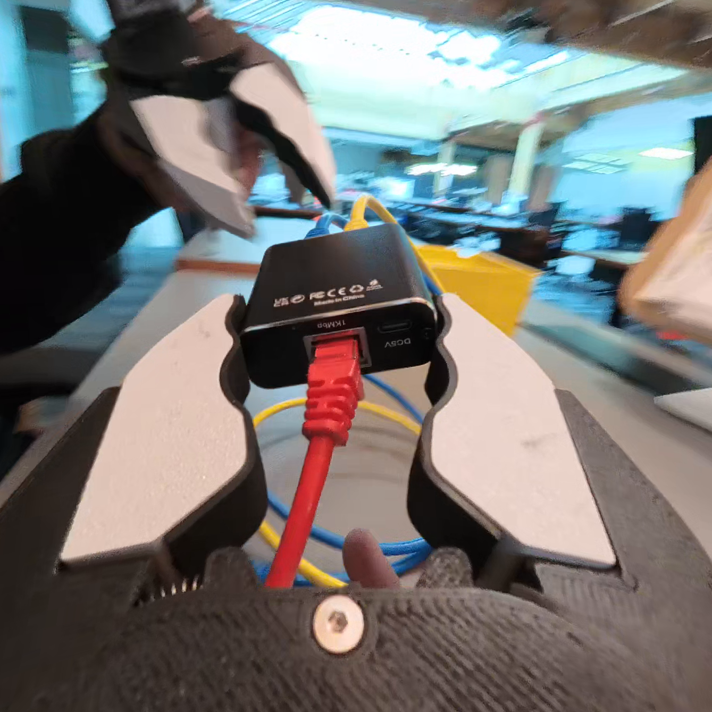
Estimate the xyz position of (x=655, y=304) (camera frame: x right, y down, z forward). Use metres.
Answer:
(0.300, -0.056, 0.444)

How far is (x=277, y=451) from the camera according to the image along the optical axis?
31.3cm

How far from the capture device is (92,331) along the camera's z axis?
2.385 meters

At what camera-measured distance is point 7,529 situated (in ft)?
0.208

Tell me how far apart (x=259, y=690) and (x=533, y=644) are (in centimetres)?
3.1

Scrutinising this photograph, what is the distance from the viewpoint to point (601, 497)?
0.072 meters

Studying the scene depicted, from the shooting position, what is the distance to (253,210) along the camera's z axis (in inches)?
111.18

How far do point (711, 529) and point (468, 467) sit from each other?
1.034ft

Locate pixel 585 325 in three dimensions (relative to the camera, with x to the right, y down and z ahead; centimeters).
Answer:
(39.1, -5.9, 75.6)

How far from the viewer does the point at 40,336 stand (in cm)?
36.3

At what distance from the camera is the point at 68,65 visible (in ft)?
14.413

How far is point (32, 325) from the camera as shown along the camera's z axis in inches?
13.77

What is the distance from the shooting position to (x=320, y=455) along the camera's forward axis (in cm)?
10.1

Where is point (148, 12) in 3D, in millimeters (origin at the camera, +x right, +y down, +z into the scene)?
(-111, -183, 208)

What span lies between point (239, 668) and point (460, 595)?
0.027 m
